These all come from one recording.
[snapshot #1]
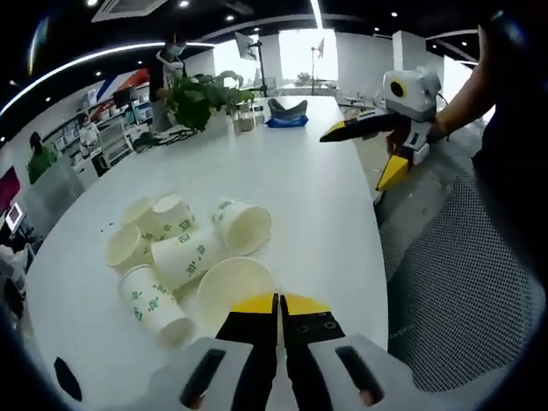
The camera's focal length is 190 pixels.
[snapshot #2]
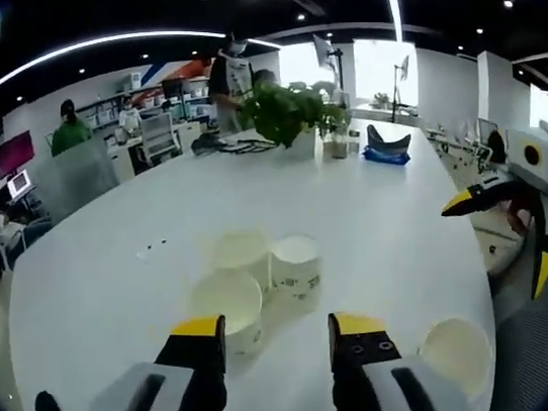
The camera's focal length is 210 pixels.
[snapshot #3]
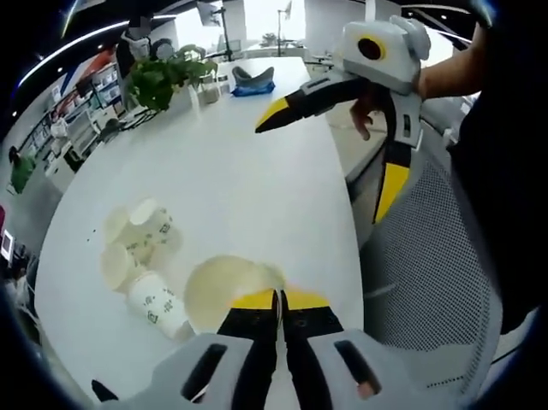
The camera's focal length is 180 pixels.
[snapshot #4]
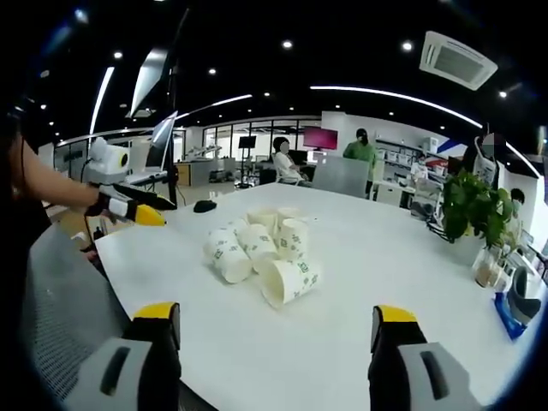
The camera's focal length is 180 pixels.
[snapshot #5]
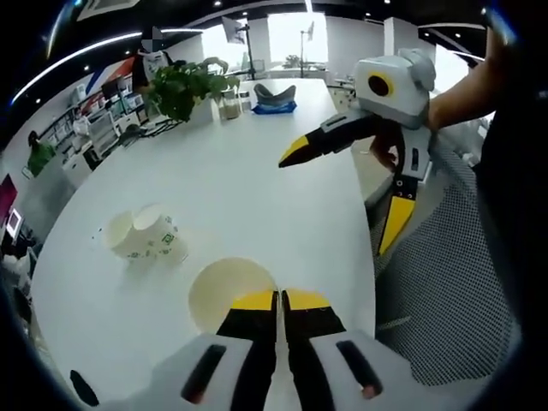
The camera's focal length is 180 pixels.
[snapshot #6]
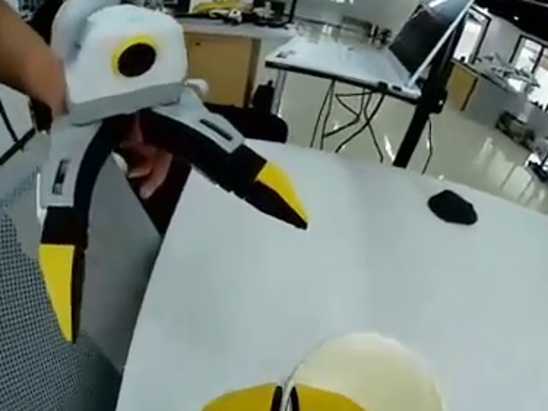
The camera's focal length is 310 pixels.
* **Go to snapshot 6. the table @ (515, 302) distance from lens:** 14 inches
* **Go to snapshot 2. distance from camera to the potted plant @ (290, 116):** 25 inches
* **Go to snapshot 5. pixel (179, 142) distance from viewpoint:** 22 inches
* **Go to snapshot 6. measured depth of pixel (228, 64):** 68 inches
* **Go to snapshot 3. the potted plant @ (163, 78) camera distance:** 16 inches
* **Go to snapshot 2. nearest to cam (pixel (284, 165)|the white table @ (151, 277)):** The white table @ (151, 277)
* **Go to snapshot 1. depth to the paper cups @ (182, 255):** 8 inches
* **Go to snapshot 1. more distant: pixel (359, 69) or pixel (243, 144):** Pixel (359, 69)
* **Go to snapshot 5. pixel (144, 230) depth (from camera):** 7 inches
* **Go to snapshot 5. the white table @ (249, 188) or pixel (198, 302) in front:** Pixel (198, 302)
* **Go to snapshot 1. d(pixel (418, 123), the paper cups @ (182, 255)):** 14 inches
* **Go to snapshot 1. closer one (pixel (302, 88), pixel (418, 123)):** Pixel (418, 123)
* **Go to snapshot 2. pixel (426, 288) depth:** 9 inches
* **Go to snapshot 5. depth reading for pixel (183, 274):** 9 inches
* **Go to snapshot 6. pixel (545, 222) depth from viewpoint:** 23 inches
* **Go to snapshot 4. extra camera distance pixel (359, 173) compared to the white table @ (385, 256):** 34 inches
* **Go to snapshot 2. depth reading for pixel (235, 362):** 7 inches
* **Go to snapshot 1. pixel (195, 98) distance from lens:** 22 inches
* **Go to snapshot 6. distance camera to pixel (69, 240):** 5 inches
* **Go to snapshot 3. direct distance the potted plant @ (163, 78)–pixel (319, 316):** 28 inches
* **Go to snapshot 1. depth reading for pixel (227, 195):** 15 inches
